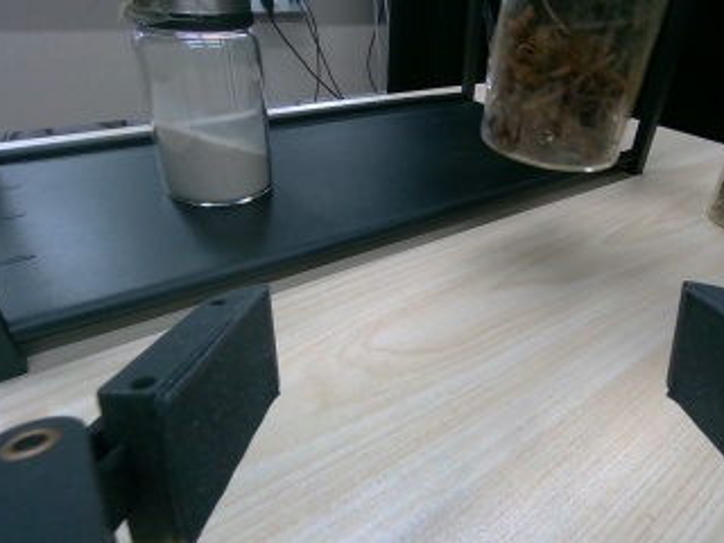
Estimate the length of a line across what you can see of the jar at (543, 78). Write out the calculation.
True size ≈ 6.2 cm
Endpoints: (489, 72), (639, 89)
Apparent size = √((639 - 489)² + (89 - 72)²) = 151 px
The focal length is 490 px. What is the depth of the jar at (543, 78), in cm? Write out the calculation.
Depth = focal length × true size / apparent size = 490 × 6.2 / 151 = 20.1 cm
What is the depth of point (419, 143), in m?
0.38
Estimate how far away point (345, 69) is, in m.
1.68
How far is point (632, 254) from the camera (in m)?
0.27
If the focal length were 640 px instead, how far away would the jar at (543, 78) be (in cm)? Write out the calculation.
Depth = focal length × true size / apparent size = 640 × 6.2 / 151 = 26.3 cm
